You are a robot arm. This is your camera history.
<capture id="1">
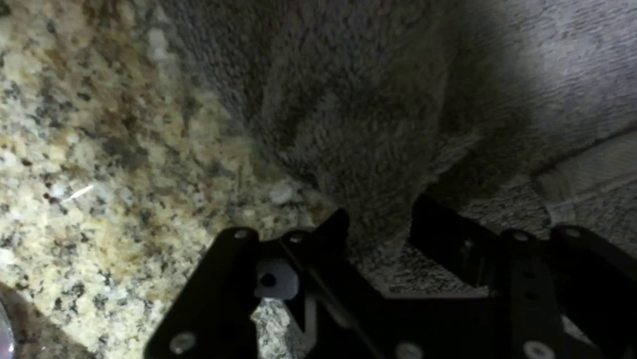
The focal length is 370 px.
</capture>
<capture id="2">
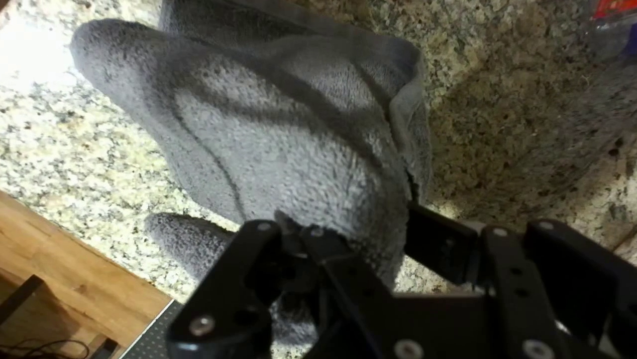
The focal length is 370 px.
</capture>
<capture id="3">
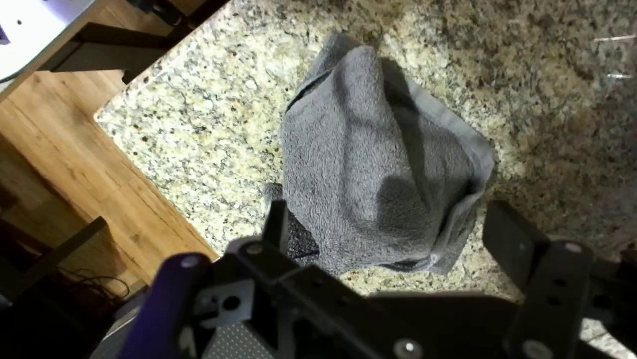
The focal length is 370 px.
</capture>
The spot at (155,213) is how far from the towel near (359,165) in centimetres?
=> 130.5 cm
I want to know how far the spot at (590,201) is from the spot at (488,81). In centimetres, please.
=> 23.1 cm
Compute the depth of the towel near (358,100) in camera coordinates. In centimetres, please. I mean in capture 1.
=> 13.2 cm
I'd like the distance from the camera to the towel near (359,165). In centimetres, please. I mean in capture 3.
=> 30.8 cm
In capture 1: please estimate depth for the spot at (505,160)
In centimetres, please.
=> 15.3 cm
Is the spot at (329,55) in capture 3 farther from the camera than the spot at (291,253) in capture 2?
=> yes
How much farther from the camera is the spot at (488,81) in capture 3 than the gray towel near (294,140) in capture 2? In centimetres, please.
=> 30.6 cm
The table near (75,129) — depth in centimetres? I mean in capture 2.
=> 33.6 cm
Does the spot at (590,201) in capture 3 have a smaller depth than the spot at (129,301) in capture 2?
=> yes
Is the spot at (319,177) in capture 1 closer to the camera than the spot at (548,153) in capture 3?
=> yes
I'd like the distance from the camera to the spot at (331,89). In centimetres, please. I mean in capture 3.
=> 35.3 cm
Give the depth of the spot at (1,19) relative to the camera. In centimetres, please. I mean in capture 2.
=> 30.5 cm
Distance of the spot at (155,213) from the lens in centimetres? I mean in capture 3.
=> 141.6 cm
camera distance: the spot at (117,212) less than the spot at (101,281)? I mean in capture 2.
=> yes
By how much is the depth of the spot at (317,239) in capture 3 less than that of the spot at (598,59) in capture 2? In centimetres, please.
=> 13.6 cm
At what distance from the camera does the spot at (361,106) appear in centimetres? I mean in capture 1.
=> 13.2 cm
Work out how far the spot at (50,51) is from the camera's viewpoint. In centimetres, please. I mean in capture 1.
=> 13.8 cm
